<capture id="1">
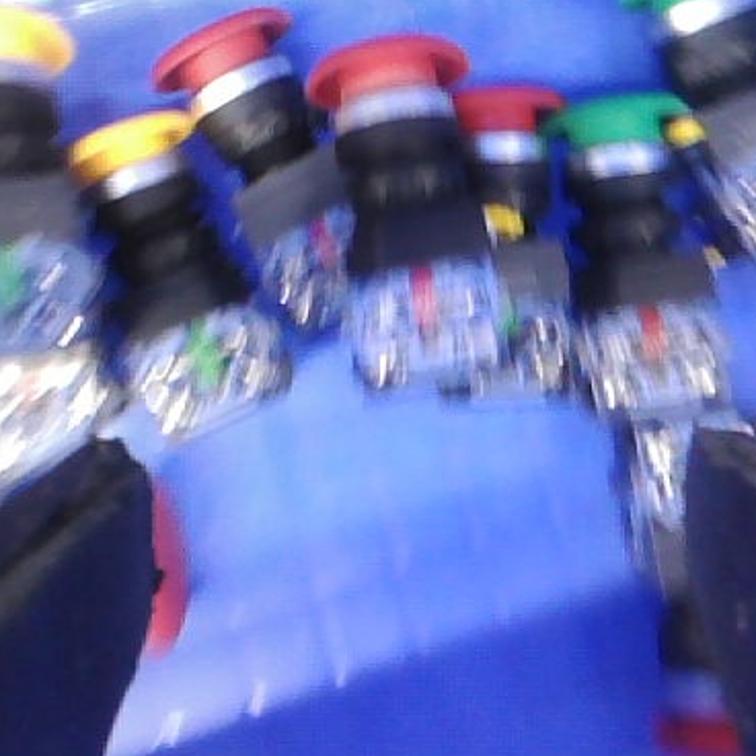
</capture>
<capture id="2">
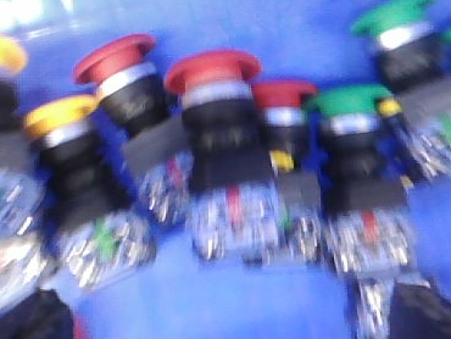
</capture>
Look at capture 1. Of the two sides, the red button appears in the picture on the left.
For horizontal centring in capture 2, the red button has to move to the right.
